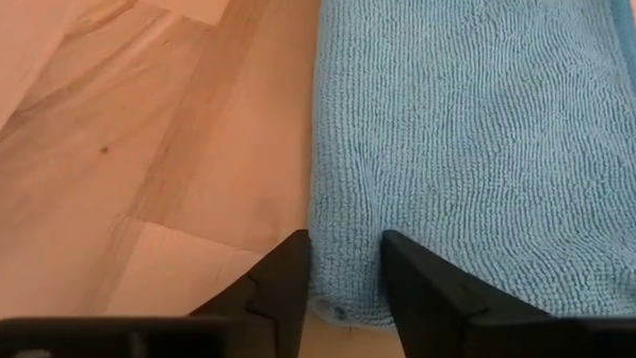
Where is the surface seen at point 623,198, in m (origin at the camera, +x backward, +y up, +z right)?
(-0.132, -0.008, 0.119)

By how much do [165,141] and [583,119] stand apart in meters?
0.16

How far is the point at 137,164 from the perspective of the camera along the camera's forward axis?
0.11 m

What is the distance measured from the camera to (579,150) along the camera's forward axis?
0.14 meters

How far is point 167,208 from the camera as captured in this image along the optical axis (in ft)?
0.36

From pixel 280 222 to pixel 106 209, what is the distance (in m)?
0.05

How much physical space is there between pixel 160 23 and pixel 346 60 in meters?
0.07

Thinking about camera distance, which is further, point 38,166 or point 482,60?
point 482,60

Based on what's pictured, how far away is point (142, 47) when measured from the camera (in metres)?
0.13

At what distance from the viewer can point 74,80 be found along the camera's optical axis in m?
0.12

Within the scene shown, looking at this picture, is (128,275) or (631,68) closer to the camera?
(128,275)

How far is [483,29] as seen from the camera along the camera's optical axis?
146 millimetres

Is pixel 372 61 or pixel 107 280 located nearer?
pixel 107 280

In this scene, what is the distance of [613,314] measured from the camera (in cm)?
11.5

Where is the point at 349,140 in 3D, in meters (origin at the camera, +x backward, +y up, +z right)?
(-0.120, 0.013, 0.011)

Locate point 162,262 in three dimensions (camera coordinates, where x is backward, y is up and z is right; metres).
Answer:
(-0.103, -0.025, -0.047)

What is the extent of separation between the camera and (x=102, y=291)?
0.10 m

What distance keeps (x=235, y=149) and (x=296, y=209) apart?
0.097ft

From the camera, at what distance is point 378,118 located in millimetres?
126

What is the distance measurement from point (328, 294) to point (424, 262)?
3.3 cm
